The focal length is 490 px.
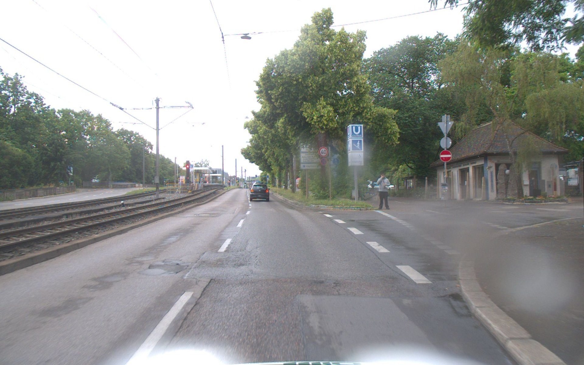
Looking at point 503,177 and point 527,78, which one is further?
point 503,177

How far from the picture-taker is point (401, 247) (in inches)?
431

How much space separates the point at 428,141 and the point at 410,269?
40043 millimetres

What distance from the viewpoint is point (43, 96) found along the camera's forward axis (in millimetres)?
73608

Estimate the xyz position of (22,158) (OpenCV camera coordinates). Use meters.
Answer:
(-28.03, -2.09, 50.29)

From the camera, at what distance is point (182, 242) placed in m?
11.7

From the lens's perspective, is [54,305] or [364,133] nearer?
[54,305]

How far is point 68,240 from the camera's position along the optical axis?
1090 cm

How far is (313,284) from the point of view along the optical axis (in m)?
7.27

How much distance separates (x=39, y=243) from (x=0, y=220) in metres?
7.60

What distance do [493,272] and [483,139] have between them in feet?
104

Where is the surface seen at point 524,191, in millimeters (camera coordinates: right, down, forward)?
(16014, 828, 34531)

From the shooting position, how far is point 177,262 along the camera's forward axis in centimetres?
889

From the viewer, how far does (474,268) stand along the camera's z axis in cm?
842

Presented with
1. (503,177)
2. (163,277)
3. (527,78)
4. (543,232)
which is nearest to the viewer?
(163,277)

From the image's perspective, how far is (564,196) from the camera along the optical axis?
31.4m

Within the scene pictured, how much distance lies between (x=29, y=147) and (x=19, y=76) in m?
14.7

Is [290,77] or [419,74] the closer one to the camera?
[290,77]

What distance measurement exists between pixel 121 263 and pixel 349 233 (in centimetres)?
668

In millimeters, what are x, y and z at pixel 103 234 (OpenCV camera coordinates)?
(-4765, 1301, 12127)

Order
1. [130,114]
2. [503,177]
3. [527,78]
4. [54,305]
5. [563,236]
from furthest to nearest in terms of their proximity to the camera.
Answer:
[130,114] → [503,177] → [527,78] → [563,236] → [54,305]

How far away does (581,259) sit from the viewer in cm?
847

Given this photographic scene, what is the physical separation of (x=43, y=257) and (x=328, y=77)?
24059 mm
